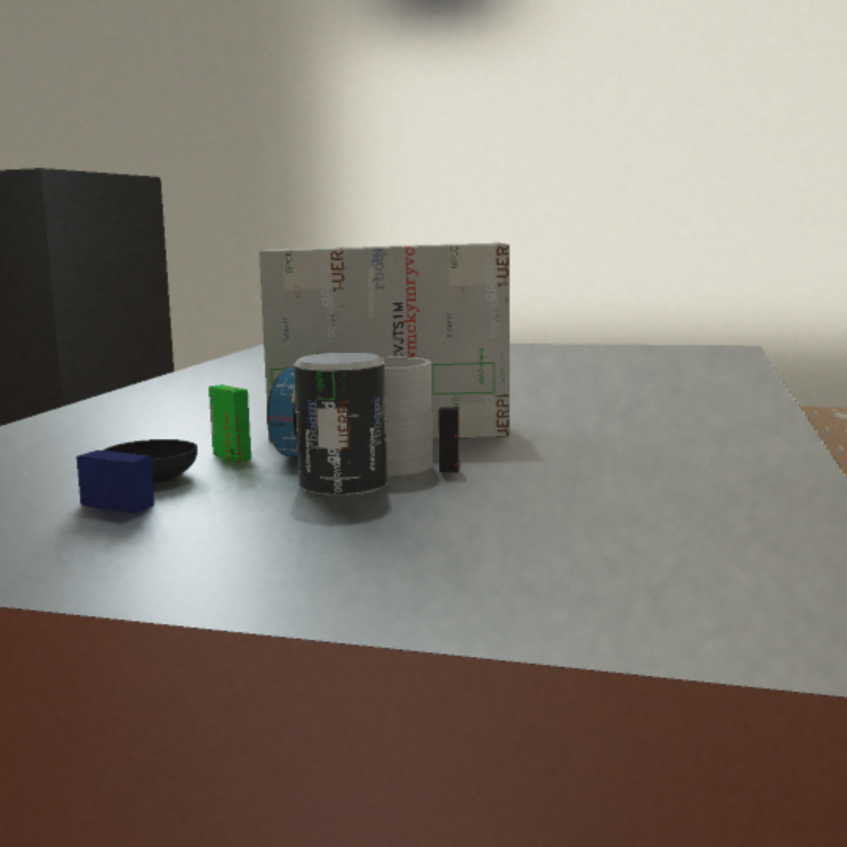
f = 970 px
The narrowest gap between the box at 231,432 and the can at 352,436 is 104mm.
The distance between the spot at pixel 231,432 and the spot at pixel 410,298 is 221mm.
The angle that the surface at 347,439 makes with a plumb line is 0 degrees.
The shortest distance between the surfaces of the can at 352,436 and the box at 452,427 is 56mm.
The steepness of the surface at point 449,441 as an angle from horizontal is 90 degrees.
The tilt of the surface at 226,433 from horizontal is 90 degrees.
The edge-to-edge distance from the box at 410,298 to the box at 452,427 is 125mm.
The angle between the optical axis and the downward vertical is 78 degrees.
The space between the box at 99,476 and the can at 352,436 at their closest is 119mm.
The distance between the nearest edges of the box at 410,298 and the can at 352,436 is 140mm.
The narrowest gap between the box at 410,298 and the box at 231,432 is 52mm.
